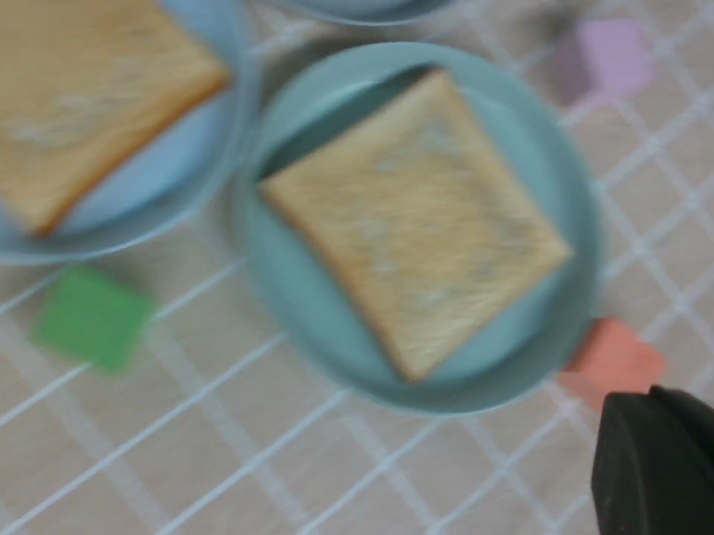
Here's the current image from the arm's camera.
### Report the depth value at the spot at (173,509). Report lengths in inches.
11.8

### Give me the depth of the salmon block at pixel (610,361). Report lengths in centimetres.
32.2

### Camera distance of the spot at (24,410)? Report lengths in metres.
0.292

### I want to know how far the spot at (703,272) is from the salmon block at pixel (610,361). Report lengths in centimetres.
10.9

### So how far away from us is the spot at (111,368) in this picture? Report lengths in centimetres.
27.2

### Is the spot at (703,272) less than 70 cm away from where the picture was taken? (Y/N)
Y

